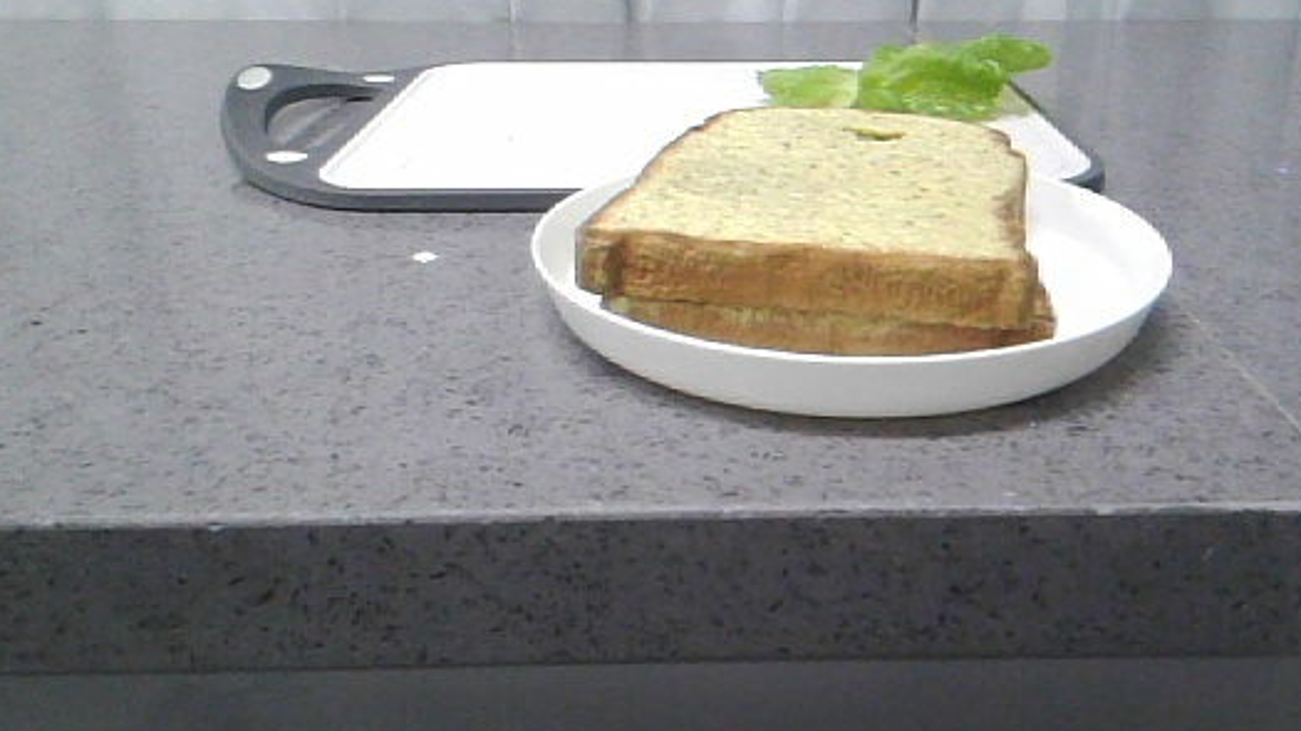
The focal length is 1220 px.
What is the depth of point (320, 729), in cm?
30.4
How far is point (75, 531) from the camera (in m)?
0.26
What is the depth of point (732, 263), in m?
0.30
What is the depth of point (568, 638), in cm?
27.2
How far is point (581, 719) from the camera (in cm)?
30.5
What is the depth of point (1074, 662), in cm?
30.6
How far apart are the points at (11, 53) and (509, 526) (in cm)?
78.2
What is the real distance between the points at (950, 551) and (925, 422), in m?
0.04
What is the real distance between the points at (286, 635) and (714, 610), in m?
0.10
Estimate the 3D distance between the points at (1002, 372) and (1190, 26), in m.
0.68
